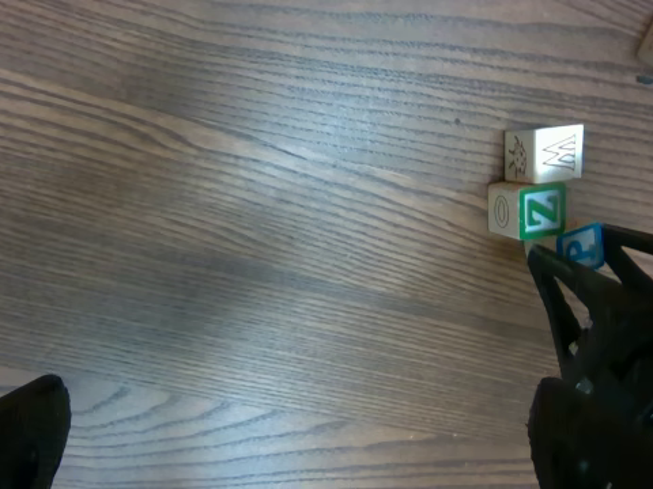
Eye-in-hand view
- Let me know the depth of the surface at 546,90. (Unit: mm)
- About 278 millimetres.
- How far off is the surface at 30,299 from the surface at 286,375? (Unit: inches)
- About 6.1 inches.
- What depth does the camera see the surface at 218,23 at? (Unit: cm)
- About 22.8 centimetres.
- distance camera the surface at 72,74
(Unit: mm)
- About 216 millimetres.
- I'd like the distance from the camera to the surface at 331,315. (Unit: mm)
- About 277 millimetres.
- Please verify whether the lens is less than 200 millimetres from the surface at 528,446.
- No.
